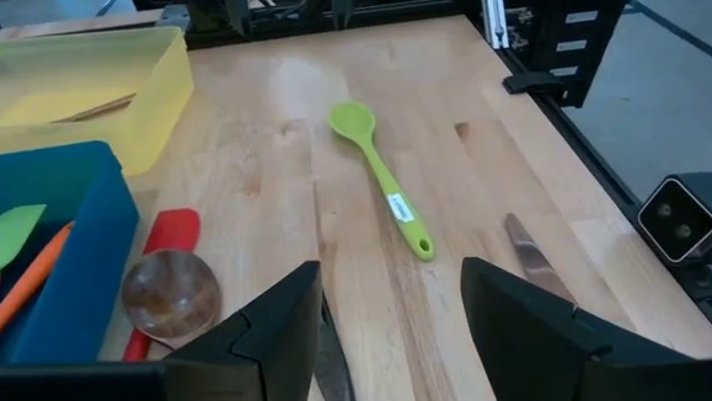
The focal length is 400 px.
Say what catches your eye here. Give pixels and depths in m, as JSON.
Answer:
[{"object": "green spoon", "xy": [379, 176], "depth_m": 0.330}]

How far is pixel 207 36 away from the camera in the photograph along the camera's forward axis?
547 mm

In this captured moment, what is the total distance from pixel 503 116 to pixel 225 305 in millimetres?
308

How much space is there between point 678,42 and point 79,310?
2.759 m

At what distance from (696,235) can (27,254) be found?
470mm

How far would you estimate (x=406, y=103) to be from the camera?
1.385 ft

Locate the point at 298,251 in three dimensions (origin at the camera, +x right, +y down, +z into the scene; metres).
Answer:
(-0.043, 0.038, 0.298)

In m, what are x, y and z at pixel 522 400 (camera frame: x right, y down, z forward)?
(0.032, 0.039, 0.076)

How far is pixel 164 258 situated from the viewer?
0.266m

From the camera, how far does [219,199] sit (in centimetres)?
34.3

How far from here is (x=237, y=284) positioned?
0.281 meters

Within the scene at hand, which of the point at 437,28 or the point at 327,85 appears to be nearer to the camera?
the point at 327,85

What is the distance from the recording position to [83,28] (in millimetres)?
627

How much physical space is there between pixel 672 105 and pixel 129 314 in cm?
215.9

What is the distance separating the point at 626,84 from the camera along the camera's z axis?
1.851 m

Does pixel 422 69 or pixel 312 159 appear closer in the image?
pixel 312 159

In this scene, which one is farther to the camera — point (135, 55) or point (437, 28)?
point (437, 28)

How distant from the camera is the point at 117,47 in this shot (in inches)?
18.18
